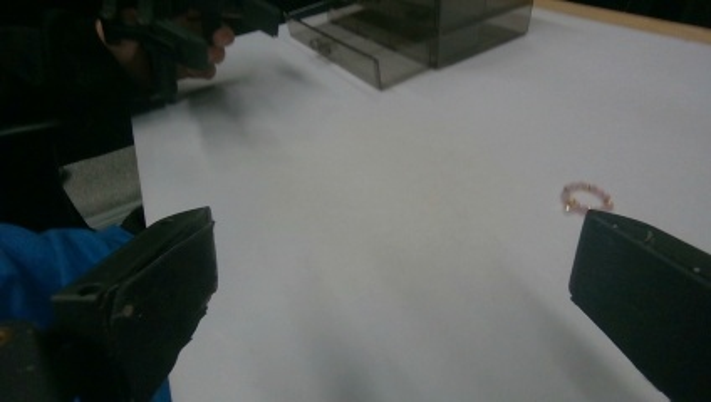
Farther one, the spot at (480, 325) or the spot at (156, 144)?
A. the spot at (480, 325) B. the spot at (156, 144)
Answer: B.
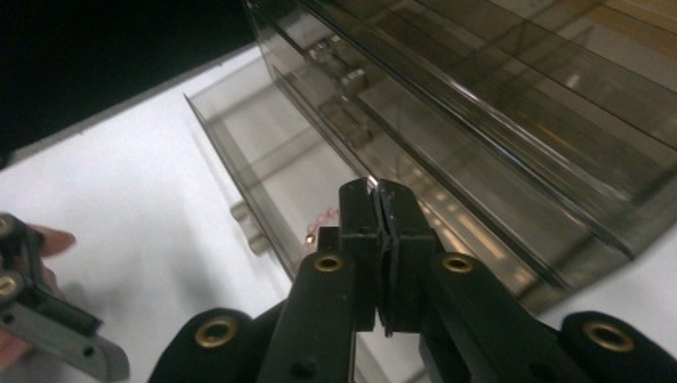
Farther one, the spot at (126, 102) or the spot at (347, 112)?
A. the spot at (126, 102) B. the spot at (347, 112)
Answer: A.
